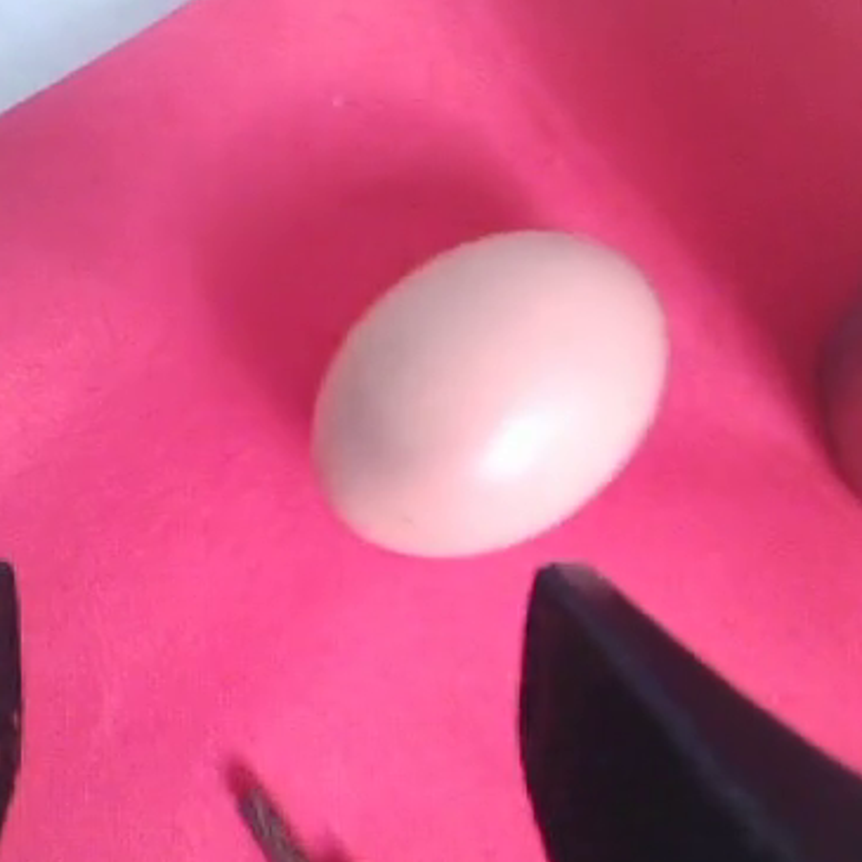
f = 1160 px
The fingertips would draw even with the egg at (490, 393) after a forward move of 50 millimetres.
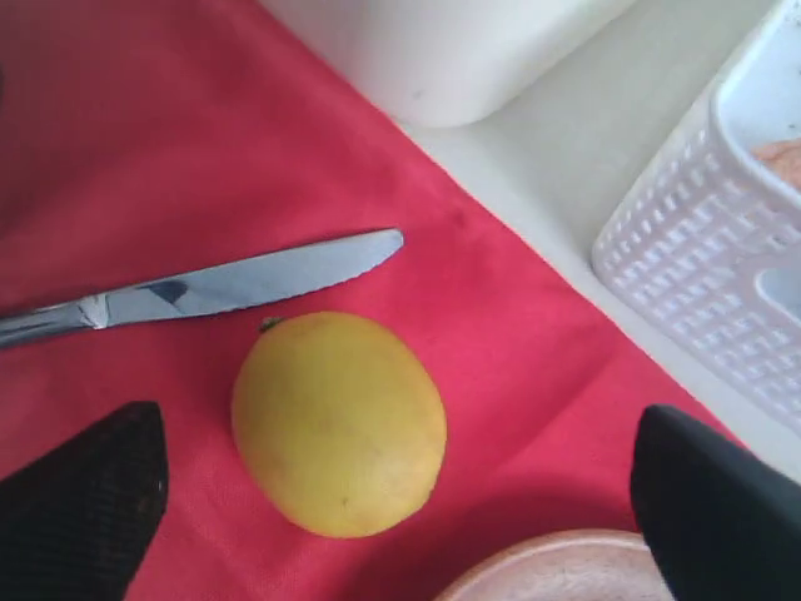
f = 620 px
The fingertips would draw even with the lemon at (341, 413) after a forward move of 25 millimetres.
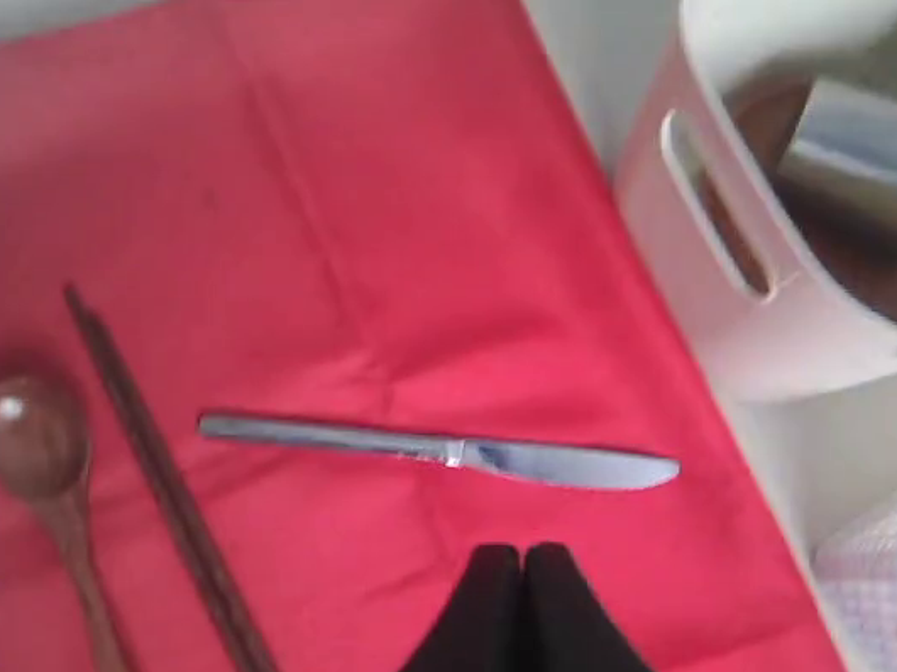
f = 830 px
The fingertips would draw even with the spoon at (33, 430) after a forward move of 210 millimetres.
